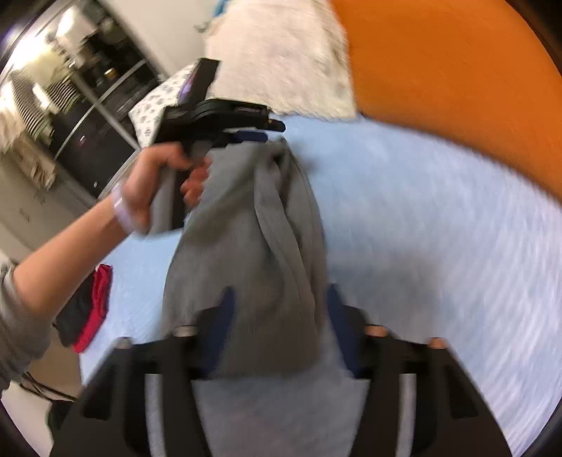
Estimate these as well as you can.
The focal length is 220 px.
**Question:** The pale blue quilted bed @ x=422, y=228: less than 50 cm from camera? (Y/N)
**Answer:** Y

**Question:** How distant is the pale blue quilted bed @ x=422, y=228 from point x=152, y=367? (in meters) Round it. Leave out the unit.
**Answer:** 0.31

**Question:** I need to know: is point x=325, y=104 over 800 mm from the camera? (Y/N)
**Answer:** N

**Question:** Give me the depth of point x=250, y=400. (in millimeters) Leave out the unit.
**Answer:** 224

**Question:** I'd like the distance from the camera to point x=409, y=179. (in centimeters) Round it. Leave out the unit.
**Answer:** 29

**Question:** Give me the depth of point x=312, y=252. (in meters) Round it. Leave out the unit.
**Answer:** 0.29

